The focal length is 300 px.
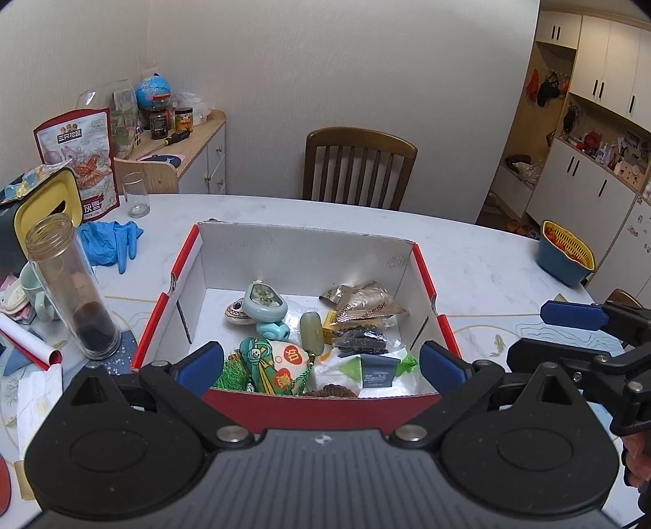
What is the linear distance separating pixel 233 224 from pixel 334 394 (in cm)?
22.5

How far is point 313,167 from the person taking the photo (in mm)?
1135

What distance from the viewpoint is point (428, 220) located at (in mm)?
654

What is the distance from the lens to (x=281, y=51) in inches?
35.70

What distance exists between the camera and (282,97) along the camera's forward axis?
1030 millimetres

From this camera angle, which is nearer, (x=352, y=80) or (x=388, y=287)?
(x=388, y=287)

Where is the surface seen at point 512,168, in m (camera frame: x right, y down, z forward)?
(1.931, -1.045, 2.538)

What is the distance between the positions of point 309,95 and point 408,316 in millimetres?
1000

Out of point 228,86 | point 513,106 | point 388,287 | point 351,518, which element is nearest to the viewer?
point 351,518

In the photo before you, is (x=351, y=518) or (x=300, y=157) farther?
(x=300, y=157)

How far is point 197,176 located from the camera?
77.1 centimetres

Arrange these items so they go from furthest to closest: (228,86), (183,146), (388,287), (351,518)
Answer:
(228,86), (183,146), (388,287), (351,518)

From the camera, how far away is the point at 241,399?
20.1cm

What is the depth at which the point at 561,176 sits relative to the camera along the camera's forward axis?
1.86 m

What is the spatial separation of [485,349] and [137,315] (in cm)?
49.6

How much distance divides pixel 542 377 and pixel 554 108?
11.168 ft

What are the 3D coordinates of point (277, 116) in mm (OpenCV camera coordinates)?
(-176, -606, 1082)

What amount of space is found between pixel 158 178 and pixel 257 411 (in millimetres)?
590

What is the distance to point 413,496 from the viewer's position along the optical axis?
3.9cm

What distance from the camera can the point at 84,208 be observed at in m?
0.47

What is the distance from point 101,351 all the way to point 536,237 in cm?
287.7

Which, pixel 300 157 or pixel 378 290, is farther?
pixel 300 157

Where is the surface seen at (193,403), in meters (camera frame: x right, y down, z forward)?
(-0.033, 0.034, 0.068)
